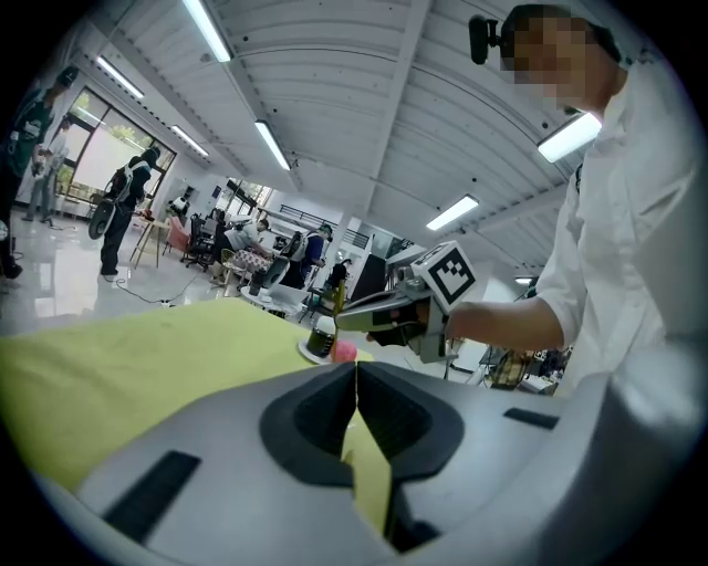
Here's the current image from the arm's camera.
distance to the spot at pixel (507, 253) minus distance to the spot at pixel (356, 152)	0.50 meters
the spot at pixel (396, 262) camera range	4.07 meters
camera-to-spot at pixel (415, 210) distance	2.79 meters
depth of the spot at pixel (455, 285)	0.19 meters
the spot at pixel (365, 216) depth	3.59 meters
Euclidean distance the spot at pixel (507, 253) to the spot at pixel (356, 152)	3.09 meters
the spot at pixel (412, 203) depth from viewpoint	2.66 meters
